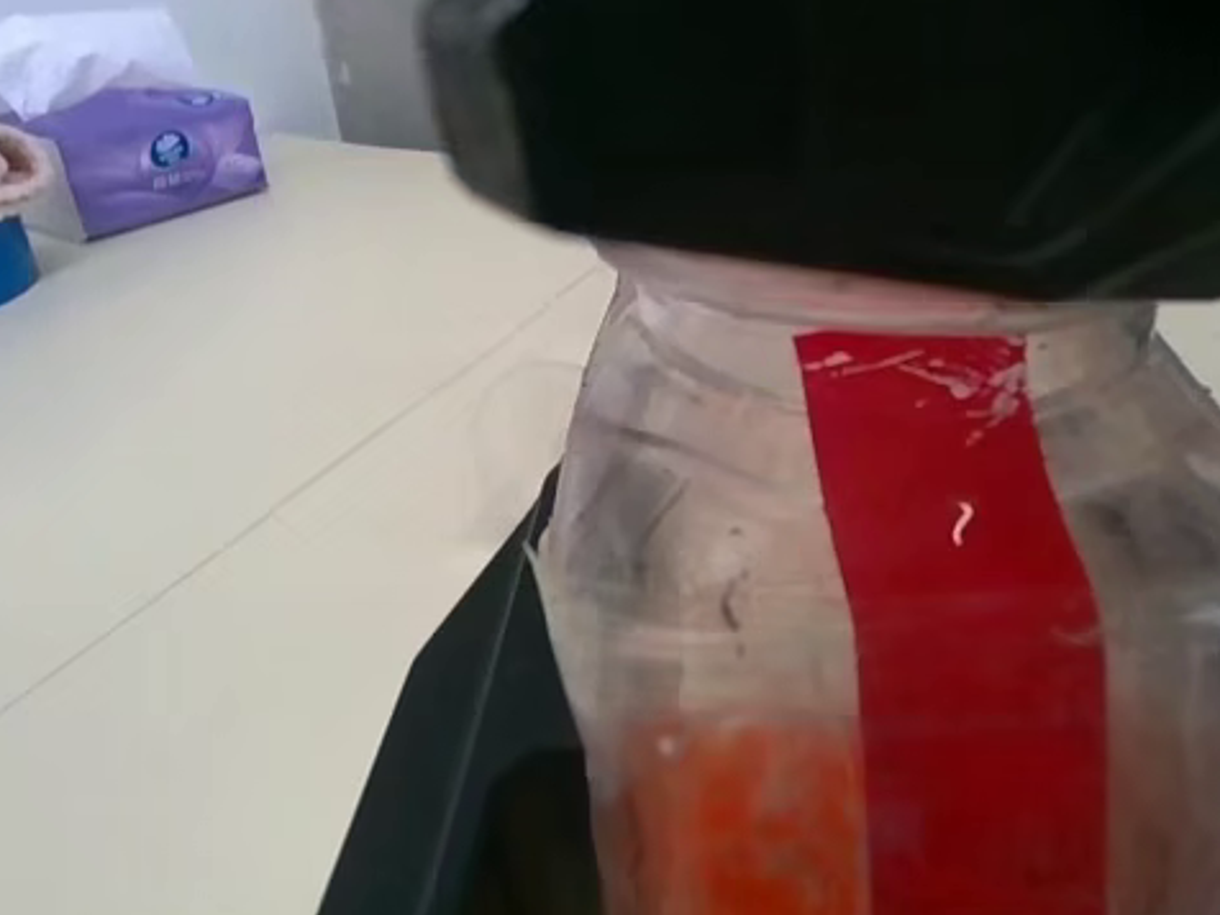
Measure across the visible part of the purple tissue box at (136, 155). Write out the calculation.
True span: about 7.9 cm
Opposite edges: (120, 91), (153, 220)
Span in the image = sqrt((153 - 120)^2 + (220 - 91)^2) = 133 px
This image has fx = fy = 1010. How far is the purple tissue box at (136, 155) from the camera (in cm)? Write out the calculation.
Depth = focal length * true span / span in the image = 1010 * 7.9 / 133 = 60.0 cm
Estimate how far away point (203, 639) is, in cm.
27.8
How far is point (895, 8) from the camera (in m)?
0.053
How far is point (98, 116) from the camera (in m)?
0.570
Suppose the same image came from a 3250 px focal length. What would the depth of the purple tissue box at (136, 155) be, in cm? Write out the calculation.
Depth = focal length * true span / span in the image = 3250 * 7.9 / 133 = 193.0 cm
